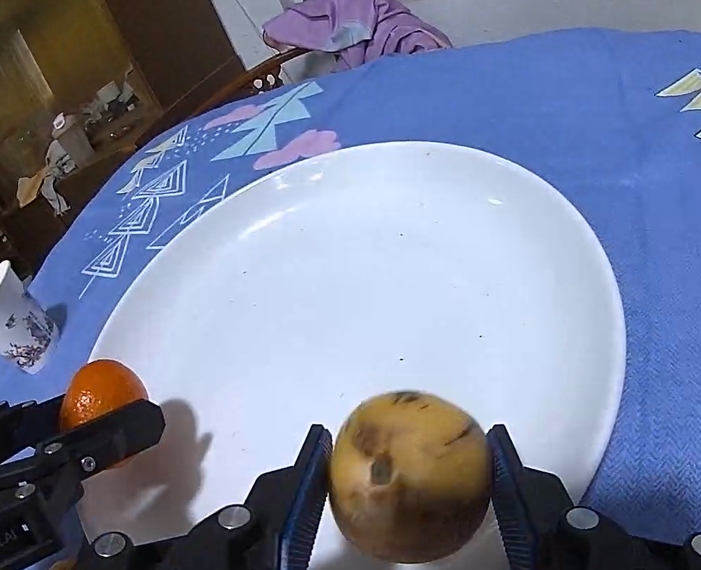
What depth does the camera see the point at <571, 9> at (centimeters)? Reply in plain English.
It's about 89.6 centimetres away.
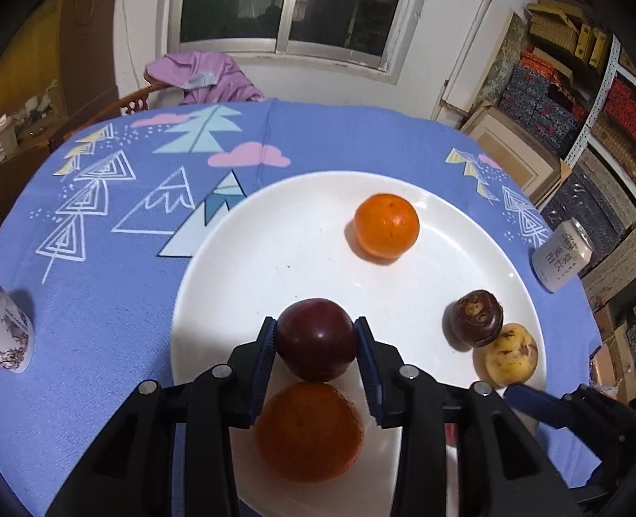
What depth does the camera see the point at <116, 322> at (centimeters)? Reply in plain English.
It's about 12.2 centimetres away.
